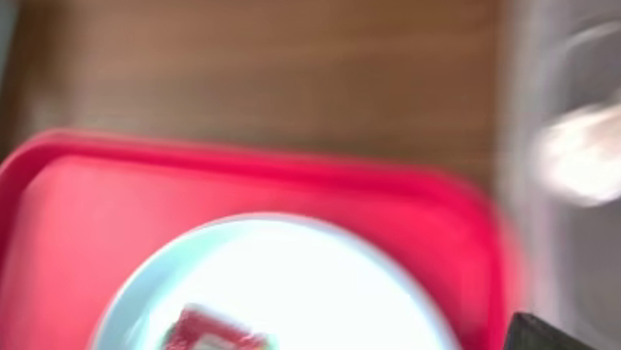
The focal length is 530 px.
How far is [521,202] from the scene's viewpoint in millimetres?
251

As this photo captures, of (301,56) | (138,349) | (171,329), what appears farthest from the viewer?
(301,56)

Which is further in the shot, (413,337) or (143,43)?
(143,43)

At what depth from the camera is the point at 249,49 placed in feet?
1.003

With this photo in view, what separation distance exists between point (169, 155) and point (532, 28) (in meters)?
0.198

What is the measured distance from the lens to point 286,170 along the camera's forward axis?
274mm

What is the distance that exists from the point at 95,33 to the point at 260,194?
0.537 feet

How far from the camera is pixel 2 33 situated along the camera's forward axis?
1.109 ft

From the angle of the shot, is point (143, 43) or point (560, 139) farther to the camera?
point (143, 43)

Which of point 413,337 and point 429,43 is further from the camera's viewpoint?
point 429,43

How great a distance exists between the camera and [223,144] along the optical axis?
11.68 inches

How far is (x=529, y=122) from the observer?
10.27 inches

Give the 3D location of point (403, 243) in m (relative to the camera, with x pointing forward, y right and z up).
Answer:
(0.264, 0.044, -0.033)

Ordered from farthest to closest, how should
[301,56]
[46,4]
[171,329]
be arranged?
[46,4]
[301,56]
[171,329]

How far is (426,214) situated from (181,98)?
0.154 metres

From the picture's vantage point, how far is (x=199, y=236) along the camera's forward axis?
0.876 ft

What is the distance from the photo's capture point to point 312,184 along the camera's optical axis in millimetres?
278

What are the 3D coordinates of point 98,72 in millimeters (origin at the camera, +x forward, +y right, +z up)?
(325, -138, 66)

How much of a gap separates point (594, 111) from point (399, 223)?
97 millimetres

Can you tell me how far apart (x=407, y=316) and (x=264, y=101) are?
0.136 metres

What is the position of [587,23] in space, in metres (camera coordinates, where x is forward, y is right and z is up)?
(0.261, 0.130, 0.072)

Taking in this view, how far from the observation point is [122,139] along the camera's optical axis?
31.1 centimetres

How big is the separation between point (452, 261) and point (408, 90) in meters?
0.089
